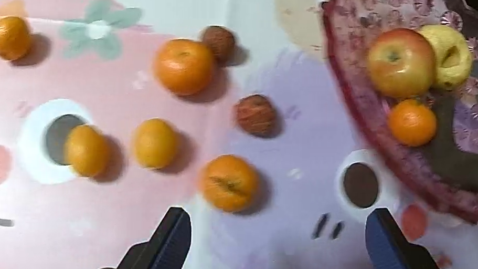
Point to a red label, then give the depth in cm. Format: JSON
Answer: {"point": null, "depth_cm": null}
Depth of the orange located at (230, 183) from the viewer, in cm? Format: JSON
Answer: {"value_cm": 20.8}
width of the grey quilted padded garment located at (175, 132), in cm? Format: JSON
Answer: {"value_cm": null}
